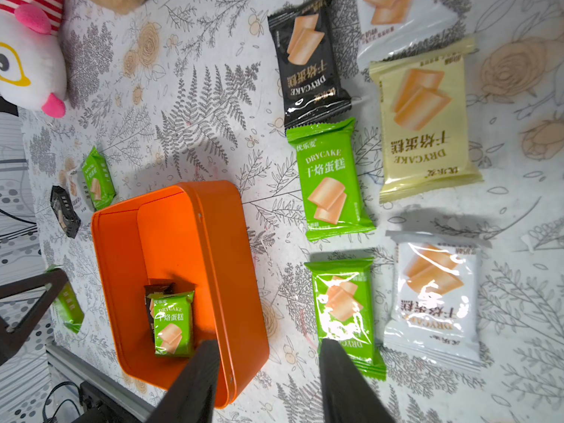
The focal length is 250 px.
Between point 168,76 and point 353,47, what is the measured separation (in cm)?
20.1

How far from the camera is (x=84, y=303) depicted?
45.8 cm

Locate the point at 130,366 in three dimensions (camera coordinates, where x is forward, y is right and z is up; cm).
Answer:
(28.8, -18.0, -17.0)

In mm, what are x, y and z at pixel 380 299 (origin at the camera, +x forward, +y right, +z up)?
(192, 72, -61)

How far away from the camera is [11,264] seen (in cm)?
54.9

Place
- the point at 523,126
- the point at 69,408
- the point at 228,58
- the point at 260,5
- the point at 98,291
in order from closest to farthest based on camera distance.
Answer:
1. the point at 523,126
2. the point at 260,5
3. the point at 228,58
4. the point at 98,291
5. the point at 69,408

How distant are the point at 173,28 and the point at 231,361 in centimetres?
30.8

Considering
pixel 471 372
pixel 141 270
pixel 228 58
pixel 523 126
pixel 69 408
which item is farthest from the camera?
pixel 69 408

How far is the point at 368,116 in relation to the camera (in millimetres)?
180

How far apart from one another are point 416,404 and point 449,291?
0.304 feet

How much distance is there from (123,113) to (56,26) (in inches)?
7.55

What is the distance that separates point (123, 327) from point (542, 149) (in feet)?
1.324

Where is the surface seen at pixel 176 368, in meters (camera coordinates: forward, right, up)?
(0.274, -0.119, -0.163)

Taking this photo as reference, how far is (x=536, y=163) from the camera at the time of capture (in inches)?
5.64

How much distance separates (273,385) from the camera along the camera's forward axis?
0.831ft

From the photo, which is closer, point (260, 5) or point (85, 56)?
point (260, 5)

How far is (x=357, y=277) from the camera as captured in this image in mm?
183

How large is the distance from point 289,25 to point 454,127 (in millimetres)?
130

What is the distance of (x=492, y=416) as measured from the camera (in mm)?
168

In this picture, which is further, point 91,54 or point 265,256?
point 91,54

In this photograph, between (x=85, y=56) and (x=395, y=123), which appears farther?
(x=85, y=56)

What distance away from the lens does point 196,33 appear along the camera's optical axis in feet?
0.800

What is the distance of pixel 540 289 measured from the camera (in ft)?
0.490
